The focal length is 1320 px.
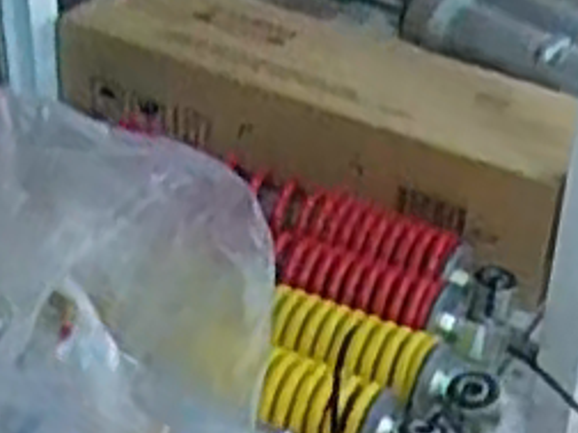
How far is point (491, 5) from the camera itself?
2.925 ft

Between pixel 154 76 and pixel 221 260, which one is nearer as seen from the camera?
pixel 221 260

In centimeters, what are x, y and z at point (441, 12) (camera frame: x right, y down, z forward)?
(10.6, -14.1, 92.1)

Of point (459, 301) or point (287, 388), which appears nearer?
point (287, 388)

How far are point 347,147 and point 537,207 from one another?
0.110 m

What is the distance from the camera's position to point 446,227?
71.2 cm

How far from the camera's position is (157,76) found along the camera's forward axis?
2.465ft

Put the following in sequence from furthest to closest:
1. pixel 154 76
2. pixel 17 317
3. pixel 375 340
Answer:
pixel 154 76
pixel 375 340
pixel 17 317

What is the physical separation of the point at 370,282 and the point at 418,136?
81mm

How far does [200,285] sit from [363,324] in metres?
0.082

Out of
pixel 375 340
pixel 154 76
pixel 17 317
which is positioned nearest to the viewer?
pixel 17 317

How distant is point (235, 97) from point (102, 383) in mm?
344

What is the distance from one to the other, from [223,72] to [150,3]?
8.9cm

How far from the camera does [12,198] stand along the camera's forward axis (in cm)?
55.8

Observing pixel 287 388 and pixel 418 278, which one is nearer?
pixel 287 388

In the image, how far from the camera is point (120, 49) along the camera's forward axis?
2.462 ft

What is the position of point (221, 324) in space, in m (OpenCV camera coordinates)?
(-0.030, 0.048, 0.586)

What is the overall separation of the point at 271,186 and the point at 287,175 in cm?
1.2

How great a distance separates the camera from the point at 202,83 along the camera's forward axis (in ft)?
2.409

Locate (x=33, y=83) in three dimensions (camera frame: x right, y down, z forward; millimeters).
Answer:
(-154, -80, 808)

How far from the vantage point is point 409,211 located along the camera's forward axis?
2.352 feet

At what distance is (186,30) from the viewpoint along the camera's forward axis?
0.761 meters

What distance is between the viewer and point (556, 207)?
660mm
